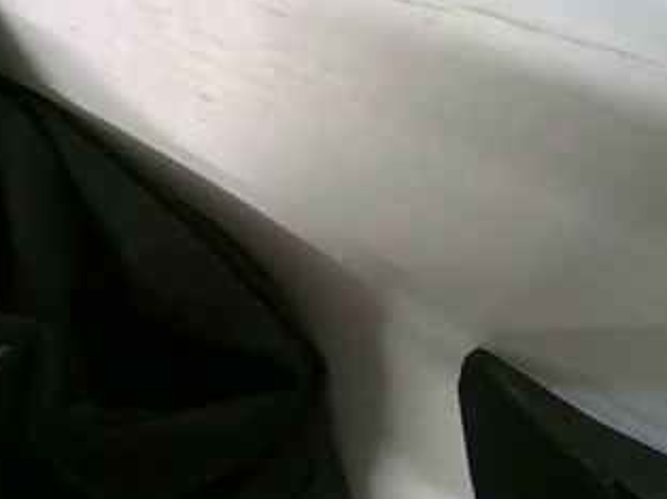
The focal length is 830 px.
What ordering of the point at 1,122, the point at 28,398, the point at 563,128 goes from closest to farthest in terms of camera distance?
1. the point at 563,128
2. the point at 28,398
3. the point at 1,122

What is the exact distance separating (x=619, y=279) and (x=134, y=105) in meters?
0.10

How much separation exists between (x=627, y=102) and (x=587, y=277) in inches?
1.07

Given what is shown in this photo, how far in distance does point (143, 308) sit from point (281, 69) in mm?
58

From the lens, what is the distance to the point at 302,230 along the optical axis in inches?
5.97

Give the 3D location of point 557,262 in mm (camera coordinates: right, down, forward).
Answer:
(31, 2, 117)

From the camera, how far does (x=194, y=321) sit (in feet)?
0.52

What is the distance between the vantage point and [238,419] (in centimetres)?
14.4

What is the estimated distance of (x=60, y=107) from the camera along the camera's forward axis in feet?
0.60

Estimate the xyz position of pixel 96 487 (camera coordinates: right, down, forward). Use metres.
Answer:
(-0.040, 0.040, 0.135)

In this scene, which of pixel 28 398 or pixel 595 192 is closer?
pixel 595 192

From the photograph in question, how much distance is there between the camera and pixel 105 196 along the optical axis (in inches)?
6.57

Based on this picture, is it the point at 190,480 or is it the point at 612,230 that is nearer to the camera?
the point at 612,230

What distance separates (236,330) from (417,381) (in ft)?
0.11

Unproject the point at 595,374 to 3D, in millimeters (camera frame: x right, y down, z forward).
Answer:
(38, 18, 124)

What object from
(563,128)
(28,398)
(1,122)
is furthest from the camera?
(1,122)

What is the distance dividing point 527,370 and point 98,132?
0.348 ft

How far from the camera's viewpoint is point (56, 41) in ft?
0.57

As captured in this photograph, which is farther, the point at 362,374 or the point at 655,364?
the point at 362,374

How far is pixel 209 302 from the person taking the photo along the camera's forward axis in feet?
0.52

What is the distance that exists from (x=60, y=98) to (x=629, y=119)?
13.1cm

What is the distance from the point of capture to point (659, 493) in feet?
0.27

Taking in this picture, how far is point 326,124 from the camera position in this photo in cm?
13.3
